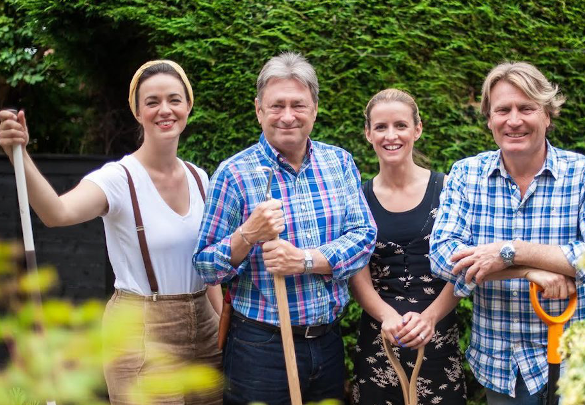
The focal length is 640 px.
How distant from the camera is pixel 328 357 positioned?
9.07ft

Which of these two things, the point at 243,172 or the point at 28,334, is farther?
the point at 243,172

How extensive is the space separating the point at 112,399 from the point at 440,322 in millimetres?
1470

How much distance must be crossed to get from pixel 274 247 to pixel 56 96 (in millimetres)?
4021

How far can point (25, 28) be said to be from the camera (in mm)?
5352

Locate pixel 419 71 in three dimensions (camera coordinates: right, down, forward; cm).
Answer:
(78, -81, 399)

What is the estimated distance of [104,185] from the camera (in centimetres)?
254

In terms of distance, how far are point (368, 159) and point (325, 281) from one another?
1.44m

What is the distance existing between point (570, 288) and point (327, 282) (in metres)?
0.95

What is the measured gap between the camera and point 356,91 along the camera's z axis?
4031 millimetres

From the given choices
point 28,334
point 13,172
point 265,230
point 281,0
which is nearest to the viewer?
point 28,334

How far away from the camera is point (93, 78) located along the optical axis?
4.96 meters

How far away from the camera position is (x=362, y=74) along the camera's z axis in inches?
159

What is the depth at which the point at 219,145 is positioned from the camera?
4.17 m

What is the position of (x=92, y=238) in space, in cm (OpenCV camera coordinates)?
(-144, 26, 466)

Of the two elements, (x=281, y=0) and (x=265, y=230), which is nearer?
(x=265, y=230)

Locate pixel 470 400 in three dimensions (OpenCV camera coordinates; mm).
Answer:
(1122, 1248, 4066)

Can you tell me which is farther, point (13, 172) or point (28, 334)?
point (13, 172)

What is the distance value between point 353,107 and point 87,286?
2291 millimetres

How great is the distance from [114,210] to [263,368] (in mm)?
883

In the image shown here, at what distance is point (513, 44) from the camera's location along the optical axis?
3.91 metres

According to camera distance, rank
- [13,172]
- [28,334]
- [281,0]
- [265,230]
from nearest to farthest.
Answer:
[28,334] < [265,230] < [281,0] < [13,172]

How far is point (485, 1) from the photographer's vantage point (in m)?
3.89
